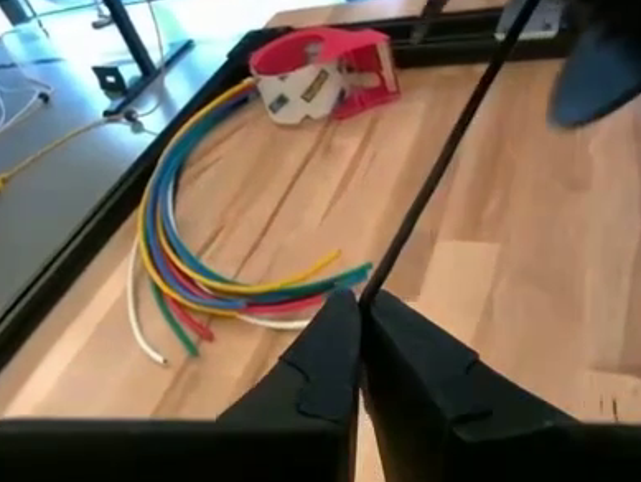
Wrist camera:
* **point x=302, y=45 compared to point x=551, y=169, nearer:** Point x=551, y=169.
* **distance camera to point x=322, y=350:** 0.076 m.
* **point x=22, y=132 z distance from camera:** 2.955 m.
